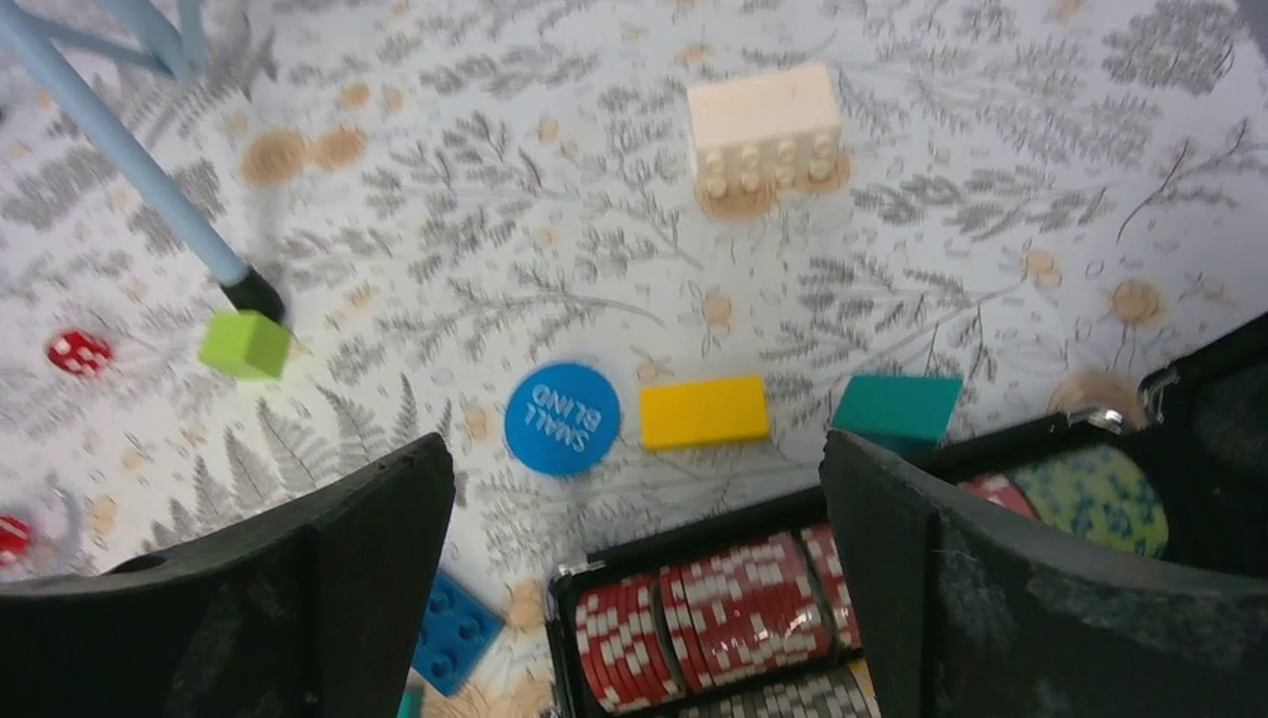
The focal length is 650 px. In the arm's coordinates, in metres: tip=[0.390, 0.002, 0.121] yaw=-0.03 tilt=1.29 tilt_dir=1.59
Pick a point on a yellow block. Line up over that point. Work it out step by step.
Yellow block: pixel (702, 412)
Spot straight below the gripper: (684, 528)
Error right in the picture: about 0.009 m
Error up in the picture: about 0.043 m
Picture right, in the arm's axes = (cos(yaw), sin(yaw)) = (cos(-0.03), sin(-0.03)) = (1.000, -0.030)
Picture up, in the arm's axes = (-sin(yaw), cos(yaw)) = (0.030, 1.000)
Move = error right * picture right + error up * picture up = 0.009 * (1.000, -0.030) + 0.043 * (0.030, 1.000) = (0.010, 0.043) m
New position = tip + move = (0.390, 0.002) + (0.010, 0.043) = (0.400, 0.045) m
Length of the move = sqrt(0.010^2 + 0.043^2) = 0.044 m
Lined up before moving (within 0.02 m)? 0.044 >= 0.02, so no
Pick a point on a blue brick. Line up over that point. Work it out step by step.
Blue brick: pixel (459, 628)
Spot straight below the gripper: (684, 528)
Error right in the picture: about -0.085 m
Error up in the picture: about -0.038 m
Picture right, in the arm's axes = (cos(yaw), sin(yaw)) = (cos(-0.03), sin(-0.03)) = (1.000, -0.030)
Picture up, in the arm's axes = (-sin(yaw), cos(yaw)) = (0.030, 1.000)
Move = error right * picture right + error up * picture up = -0.085 * (1.000, -0.030) + (-0.038) * (0.030, 1.000) = (-0.086, -0.035) m
New position = tip + move = (0.390, 0.002) + (-0.086, -0.035) = (0.304, -0.033) m
Length of the move = sqrt((-0.086)^2 + (-0.035)^2) = 0.093 m
Lined up before moving (within 0.02 m)? 0.093 >= 0.02, so no
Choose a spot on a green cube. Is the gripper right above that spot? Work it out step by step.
Green cube: pixel (244, 343)
Spot straight below the gripper: (684, 528)
Error right in the picture: about -0.195 m
Error up in the picture: about 0.082 m
Picture right, in the arm's axes = (cos(yaw), sin(yaw)) = (cos(-0.03), sin(-0.03)) = (1.000, -0.030)
Picture up, in the arm's axes = (-sin(yaw), cos(yaw)) = (0.030, 1.000)
Move = error right * picture right + error up * picture up = -0.195 * (1.000, -0.030) + 0.082 * (0.030, 1.000) = (-0.193, 0.088) m
New position = tip + move = (0.390, 0.002) + (-0.193, 0.088) = (0.197, 0.090) m
Length of the move = sqrt((-0.193)^2 + 0.088^2) = 0.212 m
Lined up (within 0.02 m)? 0.212 >= 0.02, so no
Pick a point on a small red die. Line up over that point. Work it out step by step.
Small red die: pixel (77, 350)
Spot straight below the gripper: (684, 528)
Error right in the picture: about -0.296 m
Error up in the picture: about 0.090 m
Picture right, in the arm's axes = (cos(yaw), sin(yaw)) = (cos(-0.03), sin(-0.03)) = (1.000, -0.030)
Picture up, in the arm's axes = (-sin(yaw), cos(yaw)) = (0.030, 1.000)
Move = error right * picture right + error up * picture up = -0.296 * (1.000, -0.030) + 0.090 * (0.030, 1.000) = (-0.293, 0.099) m
New position = tip + move = (0.390, 0.002) + (-0.293, 0.099) = (0.097, 0.101) m
Length of the move = sqrt((-0.293)^2 + 0.099^2) = 0.309 m
Lined up before moving (within 0.02 m)? 0.309 >= 0.02, so no
